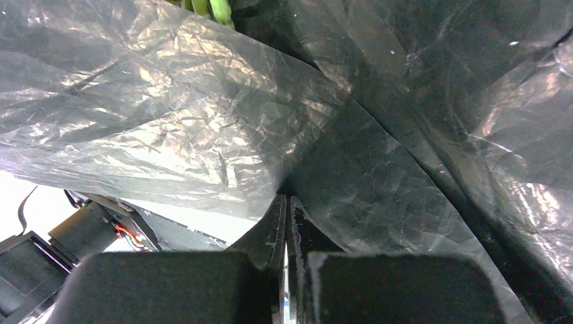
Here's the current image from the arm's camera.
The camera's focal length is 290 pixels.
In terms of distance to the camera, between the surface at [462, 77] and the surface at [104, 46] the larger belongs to the surface at [104, 46].
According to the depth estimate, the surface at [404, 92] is 3 inches from the camera.
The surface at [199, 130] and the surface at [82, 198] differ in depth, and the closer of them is the surface at [199, 130].
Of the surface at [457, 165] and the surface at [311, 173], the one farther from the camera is the surface at [311, 173].
